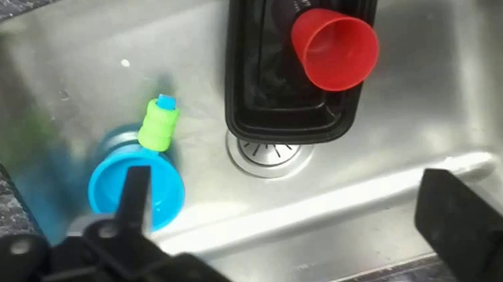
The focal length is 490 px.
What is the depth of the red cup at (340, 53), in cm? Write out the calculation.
Actual span ≈ 8.8 cm
Edges: (292, 39), (375, 64)
Span in pixels = √((375 − 292)² + (64 − 39)²) = 87 px
Depth = focal length × actual span ÷ span in pixels = 490 × 8.8 ÷ 87 = 49.6 cm
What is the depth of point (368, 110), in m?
0.622
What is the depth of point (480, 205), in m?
0.131
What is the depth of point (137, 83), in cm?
59.4
